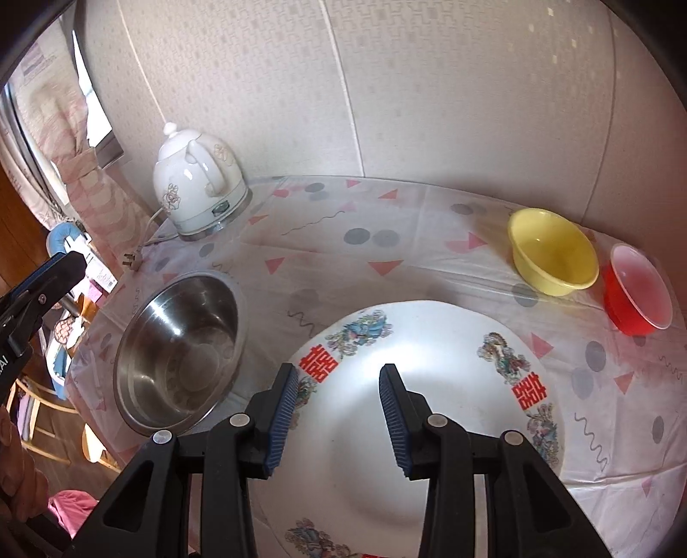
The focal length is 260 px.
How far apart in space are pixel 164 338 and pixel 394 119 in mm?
413

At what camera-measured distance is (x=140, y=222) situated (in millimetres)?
535

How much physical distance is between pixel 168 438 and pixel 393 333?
15.2cm

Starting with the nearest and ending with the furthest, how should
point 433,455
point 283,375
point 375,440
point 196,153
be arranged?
point 433,455 < point 283,375 < point 375,440 < point 196,153

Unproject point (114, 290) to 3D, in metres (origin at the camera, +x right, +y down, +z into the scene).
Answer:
(-0.437, -0.018, 0.381)

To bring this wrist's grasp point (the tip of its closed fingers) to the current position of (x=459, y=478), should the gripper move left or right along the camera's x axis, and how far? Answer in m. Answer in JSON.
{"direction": "right", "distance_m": 0.030}

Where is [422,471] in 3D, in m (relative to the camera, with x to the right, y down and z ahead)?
(0.025, 0.052, 0.064)

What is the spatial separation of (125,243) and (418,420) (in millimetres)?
692

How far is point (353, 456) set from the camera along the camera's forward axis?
0.160 meters

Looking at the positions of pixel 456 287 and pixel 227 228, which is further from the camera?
pixel 227 228

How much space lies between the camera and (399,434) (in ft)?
0.259

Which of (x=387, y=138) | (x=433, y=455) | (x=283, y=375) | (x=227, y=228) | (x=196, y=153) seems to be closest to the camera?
(x=433, y=455)

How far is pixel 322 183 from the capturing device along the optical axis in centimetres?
40.5

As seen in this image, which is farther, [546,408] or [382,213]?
[382,213]

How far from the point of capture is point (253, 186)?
45.3 cm

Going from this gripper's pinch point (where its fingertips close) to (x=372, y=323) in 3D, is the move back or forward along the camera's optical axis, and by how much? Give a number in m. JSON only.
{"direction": "forward", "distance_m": 0.055}

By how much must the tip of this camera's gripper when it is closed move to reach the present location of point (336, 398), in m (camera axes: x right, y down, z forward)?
(-0.002, 0.032, 0.044)

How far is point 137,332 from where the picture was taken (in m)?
0.236

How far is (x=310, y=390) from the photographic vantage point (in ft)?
0.556

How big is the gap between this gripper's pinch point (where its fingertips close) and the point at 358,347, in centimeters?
5.4

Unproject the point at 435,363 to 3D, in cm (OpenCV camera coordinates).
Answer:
(7.0, 4.5, 17.8)

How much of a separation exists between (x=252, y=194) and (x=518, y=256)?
1.400 feet

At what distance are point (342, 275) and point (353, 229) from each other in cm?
7.5

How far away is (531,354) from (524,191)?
1.008 feet

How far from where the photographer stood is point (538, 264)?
233mm

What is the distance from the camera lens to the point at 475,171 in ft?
1.054

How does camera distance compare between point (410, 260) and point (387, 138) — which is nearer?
point (410, 260)
